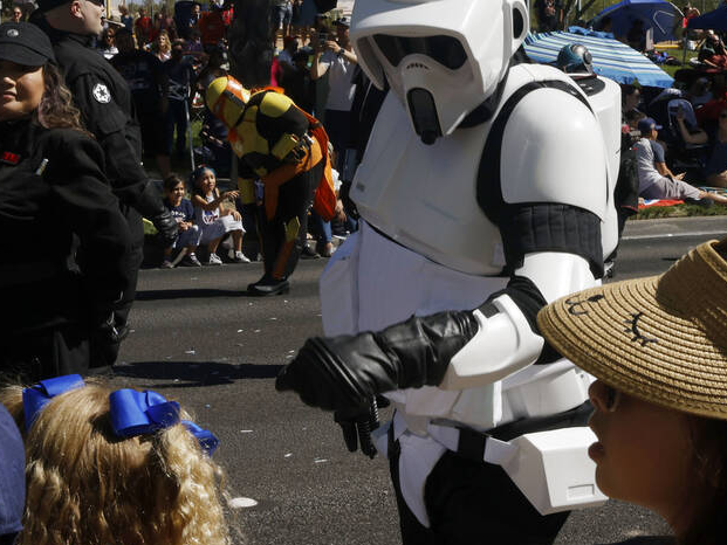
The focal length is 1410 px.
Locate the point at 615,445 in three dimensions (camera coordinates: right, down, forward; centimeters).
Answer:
(31, 21, 175)

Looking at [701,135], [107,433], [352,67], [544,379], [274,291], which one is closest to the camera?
[107,433]

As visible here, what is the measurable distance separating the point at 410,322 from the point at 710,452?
93cm

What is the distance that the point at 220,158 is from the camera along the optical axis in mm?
15625

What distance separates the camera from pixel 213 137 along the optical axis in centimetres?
1595

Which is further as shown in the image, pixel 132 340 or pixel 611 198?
pixel 132 340

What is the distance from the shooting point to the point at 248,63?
643 inches

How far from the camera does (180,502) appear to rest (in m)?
2.16

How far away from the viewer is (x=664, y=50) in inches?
1621

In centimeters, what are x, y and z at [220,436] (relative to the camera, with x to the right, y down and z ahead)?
(-67, 77, 656)

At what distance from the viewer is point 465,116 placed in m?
3.04

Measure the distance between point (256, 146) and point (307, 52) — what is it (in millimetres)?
9004

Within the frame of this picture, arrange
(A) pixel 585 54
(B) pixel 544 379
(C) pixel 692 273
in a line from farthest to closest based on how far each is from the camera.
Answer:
(A) pixel 585 54 → (B) pixel 544 379 → (C) pixel 692 273

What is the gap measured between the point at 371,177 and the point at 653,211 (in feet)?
40.4

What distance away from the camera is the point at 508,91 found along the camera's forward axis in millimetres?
3040

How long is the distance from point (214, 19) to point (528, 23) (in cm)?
1746

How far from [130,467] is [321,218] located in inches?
406

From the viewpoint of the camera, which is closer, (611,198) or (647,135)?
(611,198)

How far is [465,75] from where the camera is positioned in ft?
9.88

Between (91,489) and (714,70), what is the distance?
67.7ft

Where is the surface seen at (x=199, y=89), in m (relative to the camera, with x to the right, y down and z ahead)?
(-2.20, -2.46, 18.95)

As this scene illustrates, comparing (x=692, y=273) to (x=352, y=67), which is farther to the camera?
(x=352, y=67)

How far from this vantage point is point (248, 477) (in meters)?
5.94
